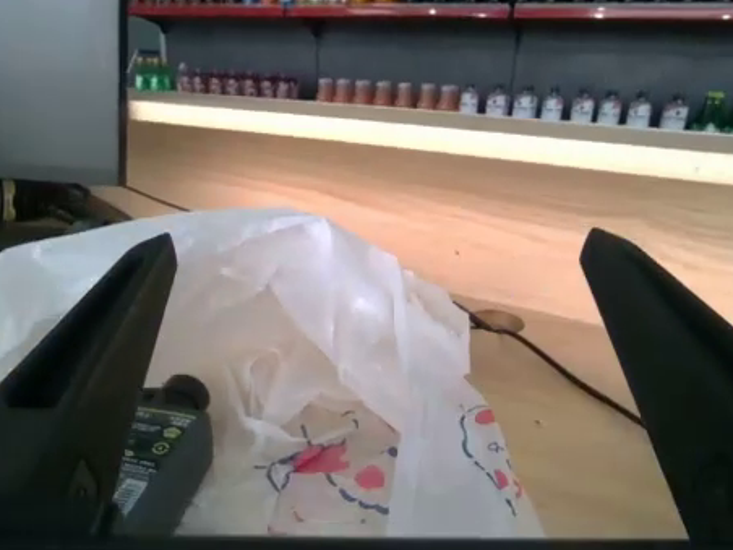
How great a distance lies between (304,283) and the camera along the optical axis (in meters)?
0.31

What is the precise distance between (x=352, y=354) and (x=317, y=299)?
0.129ft

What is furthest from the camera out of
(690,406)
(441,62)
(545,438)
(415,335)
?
(441,62)

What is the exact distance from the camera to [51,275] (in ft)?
0.72

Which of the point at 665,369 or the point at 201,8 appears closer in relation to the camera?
the point at 665,369

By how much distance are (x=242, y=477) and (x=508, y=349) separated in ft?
0.83

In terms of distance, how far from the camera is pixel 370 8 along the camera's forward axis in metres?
1.63

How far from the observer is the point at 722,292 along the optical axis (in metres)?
0.45

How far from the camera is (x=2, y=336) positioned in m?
0.20

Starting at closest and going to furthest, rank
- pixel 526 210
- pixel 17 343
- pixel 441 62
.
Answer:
pixel 17 343
pixel 526 210
pixel 441 62

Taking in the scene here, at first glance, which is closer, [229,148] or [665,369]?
[665,369]

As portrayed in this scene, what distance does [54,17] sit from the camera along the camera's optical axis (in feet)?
1.35

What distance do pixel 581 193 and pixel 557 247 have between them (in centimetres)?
5.2

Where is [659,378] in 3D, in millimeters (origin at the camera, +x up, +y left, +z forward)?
(-19, -53, 99)

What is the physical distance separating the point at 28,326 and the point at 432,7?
163.1 centimetres

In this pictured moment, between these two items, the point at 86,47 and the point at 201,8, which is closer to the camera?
the point at 86,47

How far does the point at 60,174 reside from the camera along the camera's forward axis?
43.9cm

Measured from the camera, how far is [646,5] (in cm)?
142.5

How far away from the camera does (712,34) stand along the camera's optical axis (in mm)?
1529

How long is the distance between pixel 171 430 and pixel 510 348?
29.1 centimetres

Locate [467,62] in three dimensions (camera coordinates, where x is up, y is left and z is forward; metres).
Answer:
(0.694, -0.329, 1.731)

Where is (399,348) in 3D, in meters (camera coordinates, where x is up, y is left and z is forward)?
(-0.040, -0.018, 0.291)

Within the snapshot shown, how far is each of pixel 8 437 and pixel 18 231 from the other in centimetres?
66.5
